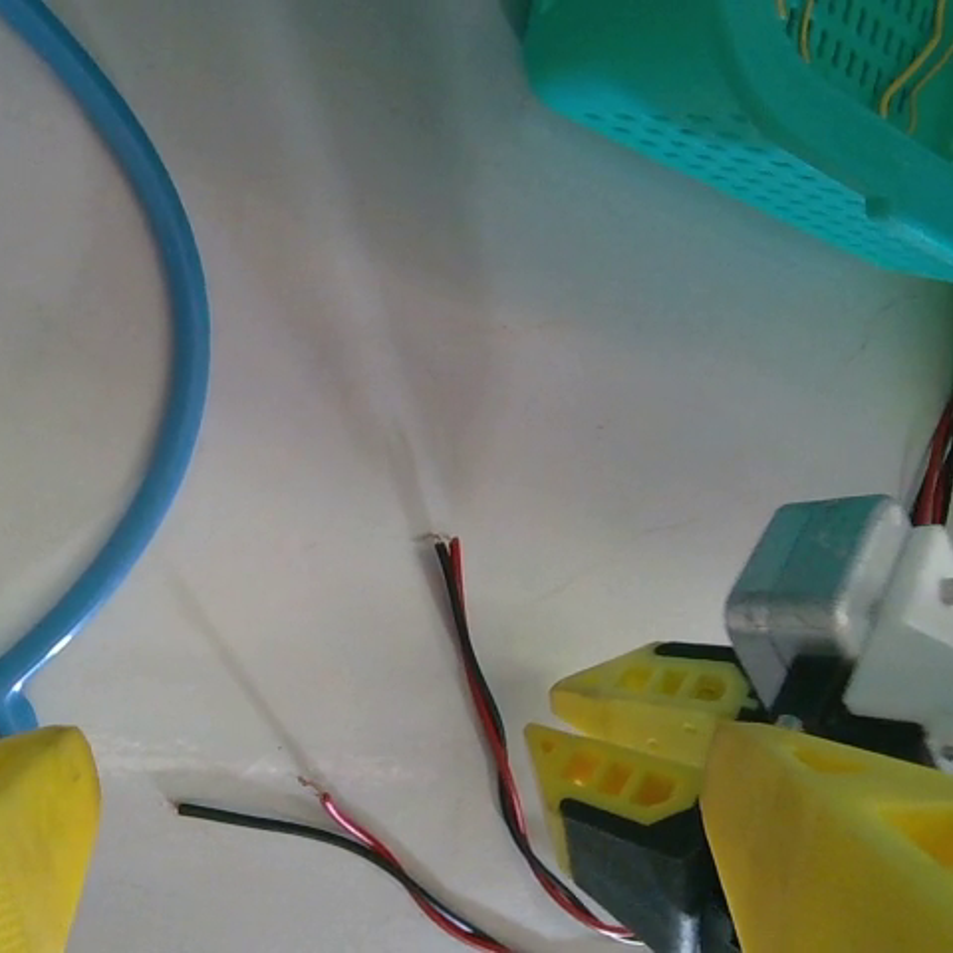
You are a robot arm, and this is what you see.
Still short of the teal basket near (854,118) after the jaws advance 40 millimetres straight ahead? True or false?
true
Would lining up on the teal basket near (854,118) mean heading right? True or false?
true
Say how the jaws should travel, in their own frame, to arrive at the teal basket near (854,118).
right 83 millimetres / up 70 millimetres / forward 86 millimetres
